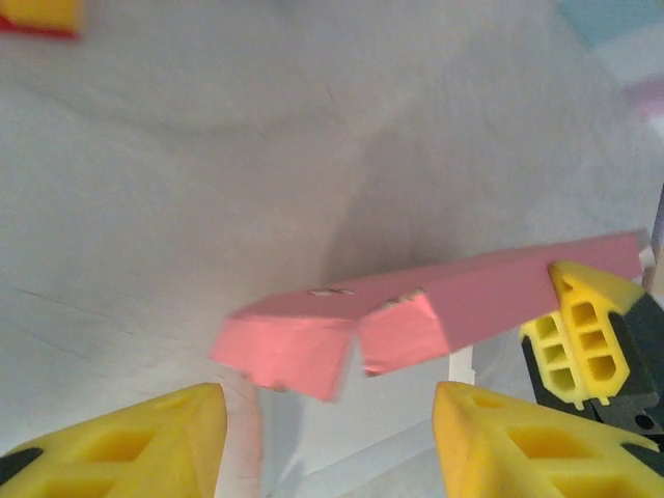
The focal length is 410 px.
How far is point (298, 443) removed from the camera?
316mm

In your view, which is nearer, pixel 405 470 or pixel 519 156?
pixel 405 470

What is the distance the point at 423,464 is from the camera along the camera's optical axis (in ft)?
1.276

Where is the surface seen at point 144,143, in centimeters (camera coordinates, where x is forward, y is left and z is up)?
(24.9, 11.2, 6.6)

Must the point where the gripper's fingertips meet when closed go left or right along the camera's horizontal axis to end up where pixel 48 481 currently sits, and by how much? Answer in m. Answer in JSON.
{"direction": "left", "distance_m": 0.040}

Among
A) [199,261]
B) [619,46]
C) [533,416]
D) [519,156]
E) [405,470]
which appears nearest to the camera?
[533,416]

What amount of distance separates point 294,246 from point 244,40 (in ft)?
0.484

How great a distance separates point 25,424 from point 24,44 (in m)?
0.208

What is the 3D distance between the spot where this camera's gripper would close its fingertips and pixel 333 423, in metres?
0.263

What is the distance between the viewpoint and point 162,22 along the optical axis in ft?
0.824

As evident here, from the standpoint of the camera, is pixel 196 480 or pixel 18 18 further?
pixel 18 18

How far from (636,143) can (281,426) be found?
24.84 inches

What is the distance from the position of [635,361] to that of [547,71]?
0.415 metres

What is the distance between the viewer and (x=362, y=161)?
335mm

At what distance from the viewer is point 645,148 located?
60.4 cm

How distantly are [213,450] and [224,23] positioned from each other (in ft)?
0.896

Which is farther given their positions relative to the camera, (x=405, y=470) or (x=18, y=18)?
(x=405, y=470)

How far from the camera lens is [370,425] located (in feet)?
1.157

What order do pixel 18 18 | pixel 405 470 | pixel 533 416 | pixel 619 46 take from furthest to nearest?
pixel 619 46, pixel 405 470, pixel 18 18, pixel 533 416

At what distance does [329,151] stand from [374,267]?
0.103m

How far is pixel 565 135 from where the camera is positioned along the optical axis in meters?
0.490

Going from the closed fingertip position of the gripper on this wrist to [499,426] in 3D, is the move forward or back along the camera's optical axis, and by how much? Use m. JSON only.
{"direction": "back", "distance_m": 0.024}

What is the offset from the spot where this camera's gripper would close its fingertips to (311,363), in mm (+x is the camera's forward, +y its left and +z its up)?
(62, 6, -8)

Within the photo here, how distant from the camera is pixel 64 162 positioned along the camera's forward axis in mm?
228

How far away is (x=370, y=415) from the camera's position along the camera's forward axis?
1.155 feet

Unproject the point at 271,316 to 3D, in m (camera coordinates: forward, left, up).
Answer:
(0.193, 0.026, -0.032)

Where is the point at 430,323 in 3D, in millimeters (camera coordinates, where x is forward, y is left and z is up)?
(150, -38, -27)
